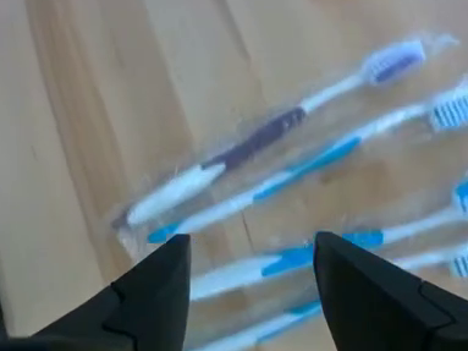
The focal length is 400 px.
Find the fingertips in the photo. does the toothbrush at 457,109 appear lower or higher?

The toothbrush at 457,109 is higher in the photo.

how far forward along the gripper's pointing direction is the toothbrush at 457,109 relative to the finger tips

92 millimeters in the pointing direction.

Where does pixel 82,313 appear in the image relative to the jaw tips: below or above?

Pixel 82,313 appears below the jaw tips in the image.

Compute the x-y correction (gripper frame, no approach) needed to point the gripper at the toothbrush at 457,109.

It needs 100 millimeters to the right and 24 millimeters up.

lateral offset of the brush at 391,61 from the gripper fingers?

Estimate: 72 millimeters to the right.

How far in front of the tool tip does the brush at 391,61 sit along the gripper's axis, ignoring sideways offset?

Estimated 106 millimeters.

